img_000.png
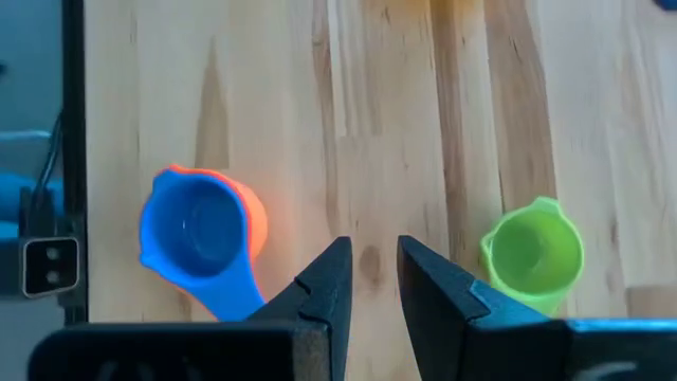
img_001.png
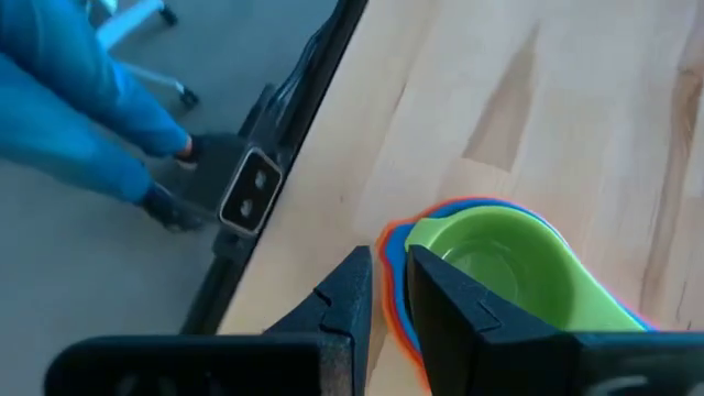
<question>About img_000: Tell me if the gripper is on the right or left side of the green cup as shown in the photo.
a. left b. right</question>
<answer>a. left</answer>
